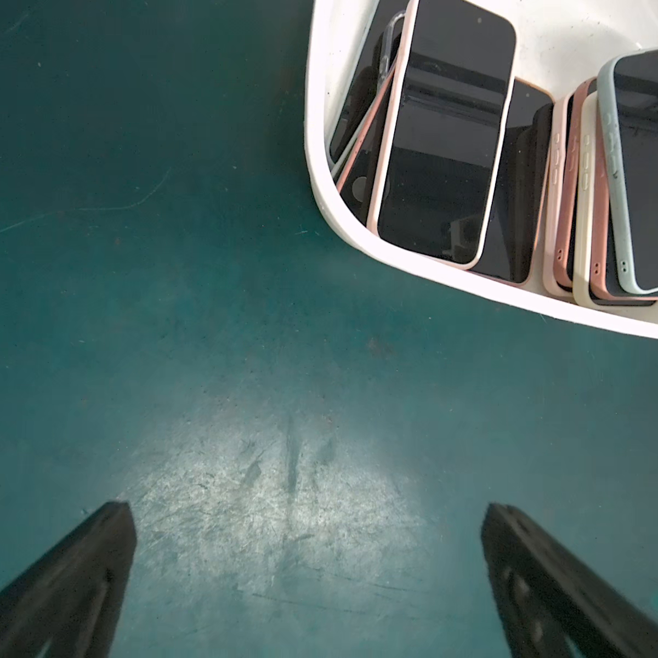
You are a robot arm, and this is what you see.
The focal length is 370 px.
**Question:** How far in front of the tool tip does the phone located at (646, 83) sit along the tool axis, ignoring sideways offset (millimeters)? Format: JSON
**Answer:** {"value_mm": 231}

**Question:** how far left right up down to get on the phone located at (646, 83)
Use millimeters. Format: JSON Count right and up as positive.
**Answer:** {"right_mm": 231, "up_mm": 109}

